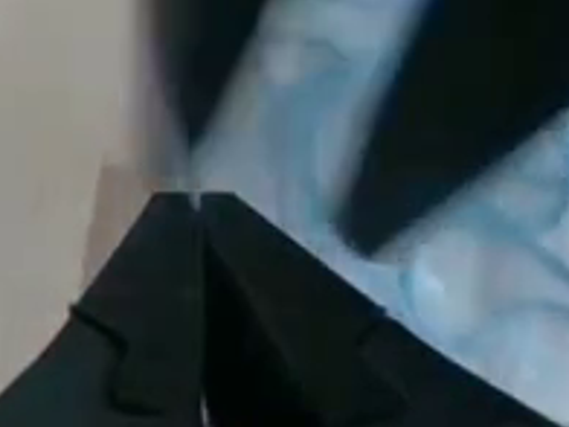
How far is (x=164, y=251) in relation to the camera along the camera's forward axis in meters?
0.09

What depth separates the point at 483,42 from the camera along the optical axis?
126mm

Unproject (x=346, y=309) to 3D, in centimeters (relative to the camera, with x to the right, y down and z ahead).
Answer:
(0.5, 0.8, 8.0)

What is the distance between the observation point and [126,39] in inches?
7.86

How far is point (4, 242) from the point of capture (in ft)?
0.59

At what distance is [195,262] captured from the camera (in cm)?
8.7

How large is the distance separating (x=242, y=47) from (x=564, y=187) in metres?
0.17

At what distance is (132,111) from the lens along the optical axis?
0.20 metres

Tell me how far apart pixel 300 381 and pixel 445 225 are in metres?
0.17

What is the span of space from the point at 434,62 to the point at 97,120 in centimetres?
8.5

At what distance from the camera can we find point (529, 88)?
0.12m

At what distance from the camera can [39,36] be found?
189mm

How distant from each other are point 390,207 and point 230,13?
0.04 metres

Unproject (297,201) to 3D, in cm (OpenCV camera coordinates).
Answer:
(0.2, -0.3, 21.5)

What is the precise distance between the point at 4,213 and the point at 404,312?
0.09 m

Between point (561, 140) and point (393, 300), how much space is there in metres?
0.07

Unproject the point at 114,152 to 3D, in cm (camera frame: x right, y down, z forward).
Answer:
(-3.6, -1.3, 19.5)

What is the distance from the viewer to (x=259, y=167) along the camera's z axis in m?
0.21
